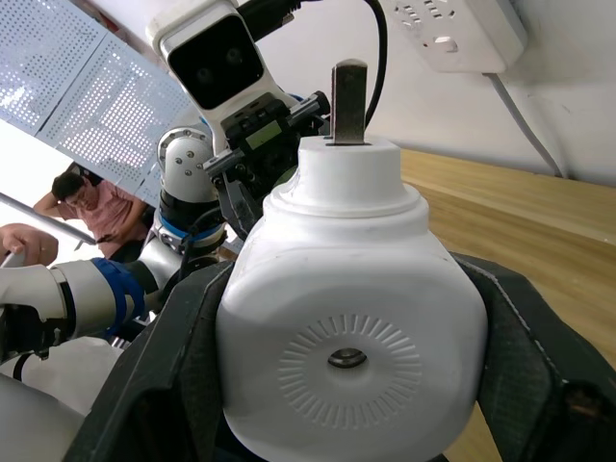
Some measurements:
In camera coordinates, the spot at (404, 330) has a depth of 0.073 m.
The picture puts the spot at (65, 57) at a depth of 0.966 m.
distance from the spot at (404, 330) to the spot at (314, 276) is roughly 0.021 m
In camera coordinates, the spot at (589, 195) has a depth of 0.369 m.
